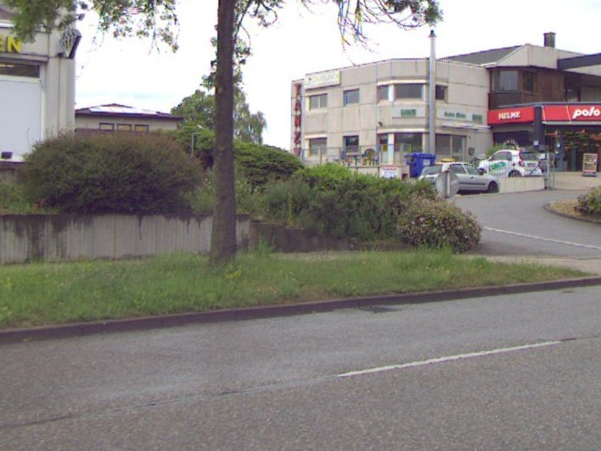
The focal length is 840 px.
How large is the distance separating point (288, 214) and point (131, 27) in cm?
664

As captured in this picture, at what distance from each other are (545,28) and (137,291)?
1980 inches

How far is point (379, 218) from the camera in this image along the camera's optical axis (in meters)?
19.8

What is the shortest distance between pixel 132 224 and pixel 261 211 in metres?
3.44

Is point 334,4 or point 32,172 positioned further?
point 32,172

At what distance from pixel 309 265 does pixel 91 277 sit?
151 inches

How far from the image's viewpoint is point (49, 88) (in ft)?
71.9

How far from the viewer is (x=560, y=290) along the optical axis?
513 inches

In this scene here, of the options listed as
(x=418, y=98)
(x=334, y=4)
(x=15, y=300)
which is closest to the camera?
(x=15, y=300)

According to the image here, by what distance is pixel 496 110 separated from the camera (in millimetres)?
52807

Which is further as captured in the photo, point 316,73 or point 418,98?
point 316,73

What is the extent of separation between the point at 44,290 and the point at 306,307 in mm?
3318

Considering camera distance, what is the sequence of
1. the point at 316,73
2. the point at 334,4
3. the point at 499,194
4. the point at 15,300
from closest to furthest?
the point at 15,300 < the point at 334,4 < the point at 499,194 < the point at 316,73

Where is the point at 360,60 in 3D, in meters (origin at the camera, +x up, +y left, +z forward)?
(9.85, -3.63, 52.08)

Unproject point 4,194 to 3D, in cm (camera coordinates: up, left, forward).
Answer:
(60, 612, 1671)

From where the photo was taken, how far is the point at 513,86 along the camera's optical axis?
53.1 m

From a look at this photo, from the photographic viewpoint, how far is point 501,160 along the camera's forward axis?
4052cm

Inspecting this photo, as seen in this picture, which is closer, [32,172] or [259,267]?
[259,267]

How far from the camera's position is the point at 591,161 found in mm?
47299

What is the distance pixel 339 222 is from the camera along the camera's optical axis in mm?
19619

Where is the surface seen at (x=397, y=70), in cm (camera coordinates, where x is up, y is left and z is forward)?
(883, -568, 5016)

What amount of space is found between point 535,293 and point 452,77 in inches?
1610

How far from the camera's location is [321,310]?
429 inches
